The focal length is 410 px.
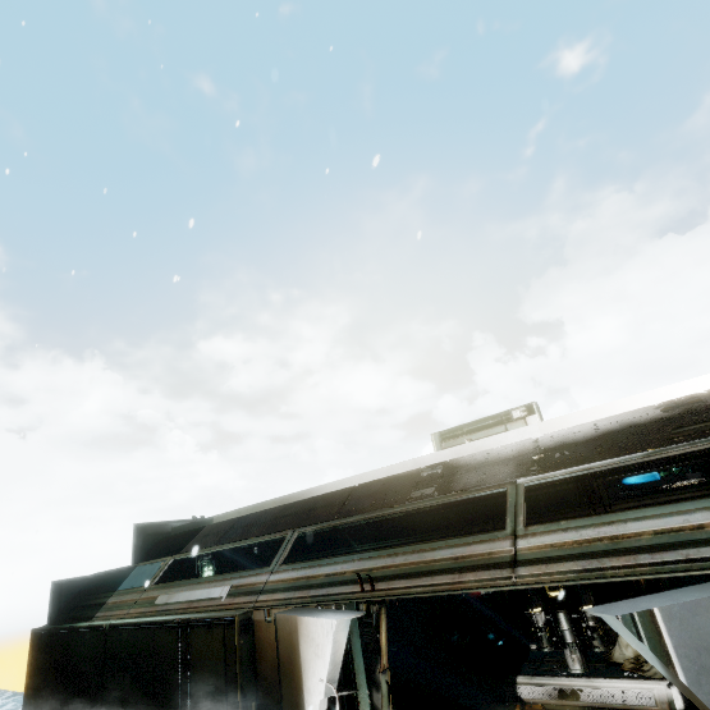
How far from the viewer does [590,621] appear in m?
8.24

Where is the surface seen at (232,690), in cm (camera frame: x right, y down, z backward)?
(-150, 413, -485)

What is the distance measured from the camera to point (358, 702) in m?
3.66

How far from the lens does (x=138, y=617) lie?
678 centimetres

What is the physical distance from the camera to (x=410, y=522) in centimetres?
1112

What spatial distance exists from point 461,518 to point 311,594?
21.6ft

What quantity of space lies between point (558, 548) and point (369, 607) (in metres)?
2.11

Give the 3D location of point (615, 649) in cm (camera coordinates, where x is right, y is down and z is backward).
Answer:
(572, 650, -854)

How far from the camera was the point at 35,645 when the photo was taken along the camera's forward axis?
8531 mm

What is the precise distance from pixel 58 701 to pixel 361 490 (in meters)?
6.82

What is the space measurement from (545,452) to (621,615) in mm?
3717

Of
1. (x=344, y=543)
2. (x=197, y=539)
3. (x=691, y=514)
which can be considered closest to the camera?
(x=691, y=514)

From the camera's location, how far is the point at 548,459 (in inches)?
214

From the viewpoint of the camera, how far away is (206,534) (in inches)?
391

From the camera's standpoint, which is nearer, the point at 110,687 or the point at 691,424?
the point at 691,424

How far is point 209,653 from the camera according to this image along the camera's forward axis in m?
5.24

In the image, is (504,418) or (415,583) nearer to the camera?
(415,583)

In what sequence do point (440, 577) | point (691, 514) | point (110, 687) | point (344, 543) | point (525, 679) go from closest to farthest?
1. point (691, 514)
2. point (440, 577)
3. point (110, 687)
4. point (525, 679)
5. point (344, 543)

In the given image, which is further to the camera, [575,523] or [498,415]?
[498,415]

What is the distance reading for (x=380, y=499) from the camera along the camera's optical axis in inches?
271

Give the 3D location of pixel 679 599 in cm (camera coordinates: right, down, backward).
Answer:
(184, 139, -221)

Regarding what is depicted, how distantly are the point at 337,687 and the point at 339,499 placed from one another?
4.03 m

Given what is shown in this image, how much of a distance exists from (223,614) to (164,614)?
1909 mm
